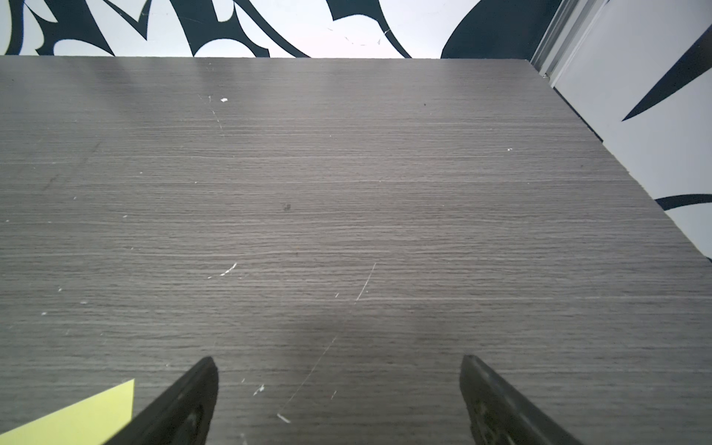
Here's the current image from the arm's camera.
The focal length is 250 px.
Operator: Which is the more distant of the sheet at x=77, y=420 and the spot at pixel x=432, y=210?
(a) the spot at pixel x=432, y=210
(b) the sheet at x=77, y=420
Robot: a
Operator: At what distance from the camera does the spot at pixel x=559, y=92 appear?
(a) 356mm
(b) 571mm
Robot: a
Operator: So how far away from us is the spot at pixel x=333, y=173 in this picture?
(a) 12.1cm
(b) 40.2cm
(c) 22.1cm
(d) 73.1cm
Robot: c
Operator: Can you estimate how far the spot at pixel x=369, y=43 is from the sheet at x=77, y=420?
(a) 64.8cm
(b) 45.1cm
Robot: b
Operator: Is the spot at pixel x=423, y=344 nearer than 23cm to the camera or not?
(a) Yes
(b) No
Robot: a
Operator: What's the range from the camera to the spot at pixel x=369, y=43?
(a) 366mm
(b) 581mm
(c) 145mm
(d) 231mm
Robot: a
